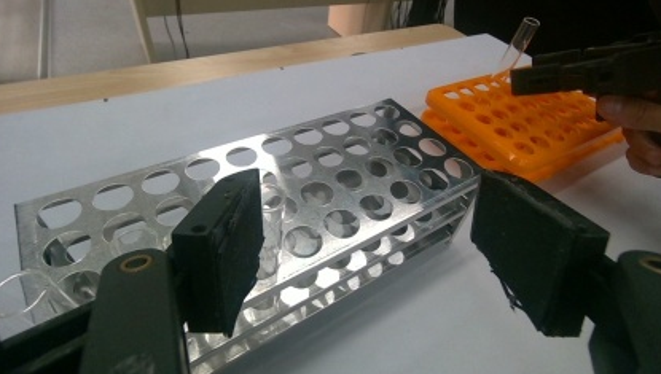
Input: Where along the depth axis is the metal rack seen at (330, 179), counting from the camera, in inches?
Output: 7.9 in
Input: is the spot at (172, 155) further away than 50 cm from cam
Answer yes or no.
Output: no
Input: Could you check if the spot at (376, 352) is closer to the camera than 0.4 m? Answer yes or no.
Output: yes
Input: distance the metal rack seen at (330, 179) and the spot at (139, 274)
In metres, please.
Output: 0.144 m
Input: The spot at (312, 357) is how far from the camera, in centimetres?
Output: 20.2 cm
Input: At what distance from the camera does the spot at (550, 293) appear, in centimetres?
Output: 7.4 cm
